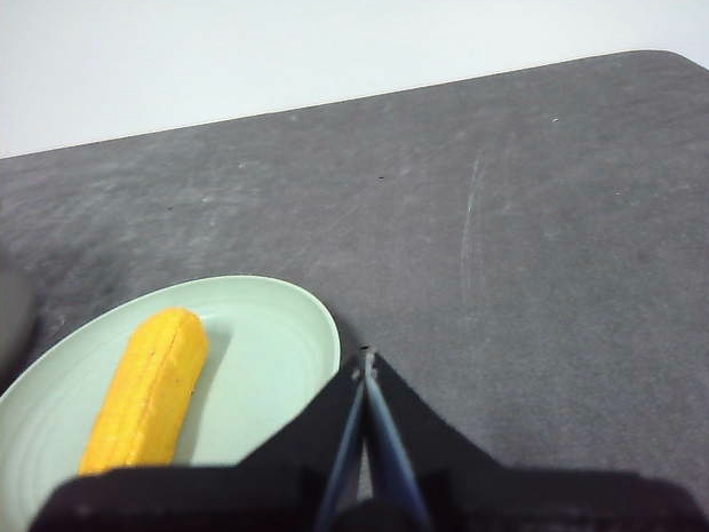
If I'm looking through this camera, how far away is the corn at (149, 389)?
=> 0.261 m
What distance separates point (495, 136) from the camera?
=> 0.535 m
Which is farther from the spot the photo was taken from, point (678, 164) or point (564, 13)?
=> point (564, 13)
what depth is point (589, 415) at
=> 0.244 m
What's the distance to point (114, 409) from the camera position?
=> 0.253 m
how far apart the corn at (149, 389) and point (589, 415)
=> 0.215 m
